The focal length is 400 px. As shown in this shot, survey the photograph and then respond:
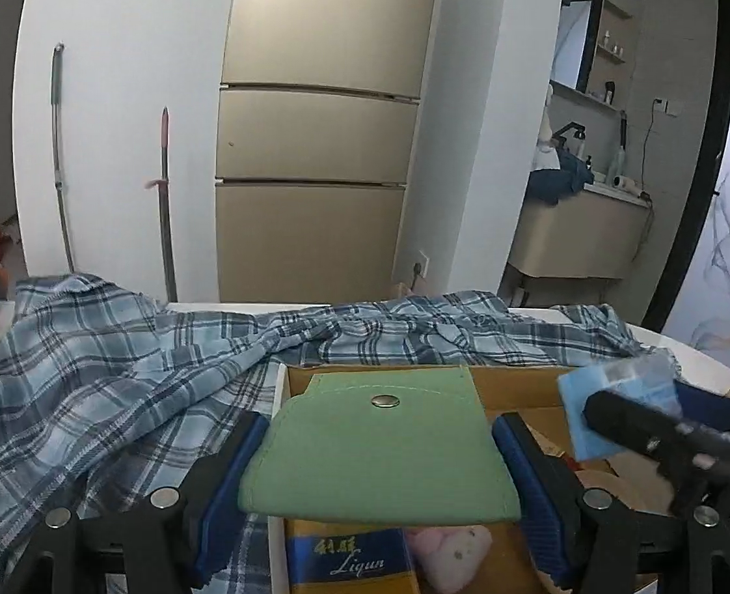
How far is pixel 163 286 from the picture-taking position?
1.523 m

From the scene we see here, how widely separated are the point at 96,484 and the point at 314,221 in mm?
958

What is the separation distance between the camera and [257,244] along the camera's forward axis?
1.057m

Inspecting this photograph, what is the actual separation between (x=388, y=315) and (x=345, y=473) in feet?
0.910

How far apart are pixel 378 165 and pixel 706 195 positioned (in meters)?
1.624

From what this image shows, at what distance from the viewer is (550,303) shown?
7.045 feet

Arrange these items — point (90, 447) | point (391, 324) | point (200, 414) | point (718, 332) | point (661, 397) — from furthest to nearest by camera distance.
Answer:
point (718, 332) → point (391, 324) → point (200, 414) → point (90, 447) → point (661, 397)

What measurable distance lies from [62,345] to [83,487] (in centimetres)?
13.2

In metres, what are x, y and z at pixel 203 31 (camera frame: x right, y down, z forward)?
(-0.582, -0.945, 1.109)

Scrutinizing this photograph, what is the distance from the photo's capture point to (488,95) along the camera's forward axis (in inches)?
43.60

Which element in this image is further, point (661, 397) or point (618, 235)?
point (618, 235)

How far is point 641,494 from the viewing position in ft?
0.664

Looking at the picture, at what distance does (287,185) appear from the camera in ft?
3.306

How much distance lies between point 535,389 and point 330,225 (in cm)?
87.8

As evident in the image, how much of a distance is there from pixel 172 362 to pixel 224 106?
80.7 cm

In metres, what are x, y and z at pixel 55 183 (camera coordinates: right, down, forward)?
(-1.201, -0.451, 1.159)

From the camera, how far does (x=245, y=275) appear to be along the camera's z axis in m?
1.090

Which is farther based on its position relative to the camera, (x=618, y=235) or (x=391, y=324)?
(x=618, y=235)

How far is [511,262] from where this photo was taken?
154.8 centimetres

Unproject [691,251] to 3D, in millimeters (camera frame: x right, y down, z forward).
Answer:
(1592, -243, 1471)

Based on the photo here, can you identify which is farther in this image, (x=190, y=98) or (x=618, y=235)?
(x=618, y=235)

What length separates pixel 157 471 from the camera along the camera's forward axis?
20.2 cm

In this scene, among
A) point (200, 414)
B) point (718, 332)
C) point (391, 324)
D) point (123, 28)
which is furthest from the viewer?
point (718, 332)
